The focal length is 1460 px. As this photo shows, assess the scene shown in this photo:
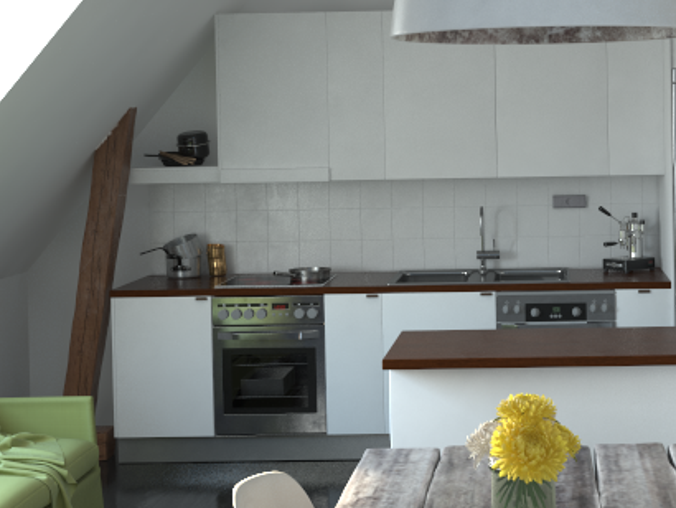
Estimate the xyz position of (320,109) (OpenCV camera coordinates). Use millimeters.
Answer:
(-91, -775, 7887)

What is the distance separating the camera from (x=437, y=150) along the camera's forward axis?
782 centimetres

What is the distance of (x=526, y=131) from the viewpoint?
7740mm

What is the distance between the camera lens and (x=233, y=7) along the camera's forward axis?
817 cm

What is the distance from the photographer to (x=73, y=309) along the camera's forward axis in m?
8.66

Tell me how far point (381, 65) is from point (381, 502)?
4.29m

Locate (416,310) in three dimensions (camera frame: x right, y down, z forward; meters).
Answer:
(0.41, 0.29, 7.62)

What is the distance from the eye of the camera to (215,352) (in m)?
7.79

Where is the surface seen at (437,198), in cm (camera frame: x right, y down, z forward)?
(57, -31, 830)

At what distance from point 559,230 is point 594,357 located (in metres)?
3.09

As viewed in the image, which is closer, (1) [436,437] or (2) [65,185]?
(1) [436,437]

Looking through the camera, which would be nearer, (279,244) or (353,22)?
(353,22)

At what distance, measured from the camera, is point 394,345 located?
5.62 metres

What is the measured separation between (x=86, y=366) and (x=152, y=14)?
2.08 metres

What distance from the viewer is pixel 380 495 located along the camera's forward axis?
3.93 m

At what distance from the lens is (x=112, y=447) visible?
8169mm

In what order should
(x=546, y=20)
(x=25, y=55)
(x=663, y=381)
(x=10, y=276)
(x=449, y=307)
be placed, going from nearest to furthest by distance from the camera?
(x=546, y=20)
(x=663, y=381)
(x=25, y=55)
(x=449, y=307)
(x=10, y=276)

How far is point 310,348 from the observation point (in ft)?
25.3

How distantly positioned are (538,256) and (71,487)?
3.19 m

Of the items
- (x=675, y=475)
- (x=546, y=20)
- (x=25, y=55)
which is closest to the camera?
(x=546, y=20)

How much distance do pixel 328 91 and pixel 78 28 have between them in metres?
1.97

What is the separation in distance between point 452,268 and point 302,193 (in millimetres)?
952
